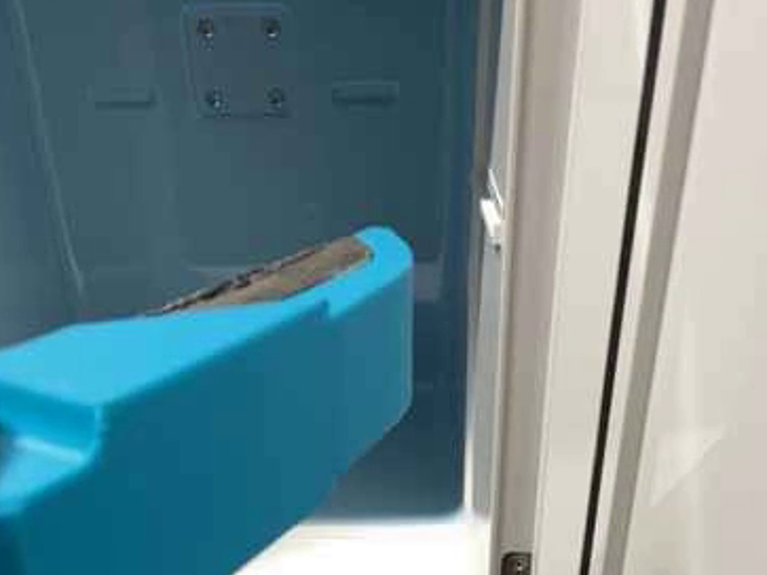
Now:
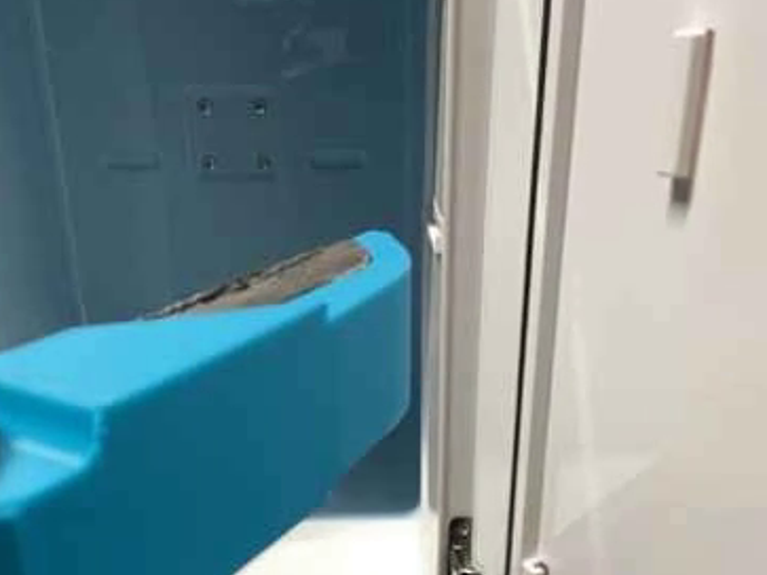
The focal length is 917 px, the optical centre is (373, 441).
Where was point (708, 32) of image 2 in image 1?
out of view
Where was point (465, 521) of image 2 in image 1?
[523, 555]
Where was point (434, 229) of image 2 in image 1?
[489, 207]
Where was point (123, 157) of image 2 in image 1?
[113, 92]
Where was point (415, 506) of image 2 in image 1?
[456, 507]
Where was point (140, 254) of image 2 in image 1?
[137, 206]
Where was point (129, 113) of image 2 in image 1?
[118, 39]
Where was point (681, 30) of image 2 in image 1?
out of view
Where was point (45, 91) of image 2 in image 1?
[17, 15]
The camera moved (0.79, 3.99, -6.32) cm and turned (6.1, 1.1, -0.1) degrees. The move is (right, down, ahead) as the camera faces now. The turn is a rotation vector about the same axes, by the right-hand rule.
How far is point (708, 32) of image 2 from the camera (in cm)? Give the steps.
In image 1: out of view, so can't triangulate
Estimated depth ≈ 22.1 cm
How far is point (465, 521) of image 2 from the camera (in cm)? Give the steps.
In image 1: (523, 555)
Lens distortion: small
Without the rotation = (523, 555) rotated by (-6.1, -1.1, 0.1) degrees = (507, 656)
Shift in y = 656 − 521 = 135 px
Pixels from centre = 656 − 441 = 215 px
Depth = (focal length × move down − pixels from centre × move ahead) ÷ shift = (917 × 3.99 − 215 × (-6.32)) ÷ 135 = (3658.83 − (-1358.8)) ÷ 135 = 5017.63 ÷ 135 = 37.2 cm
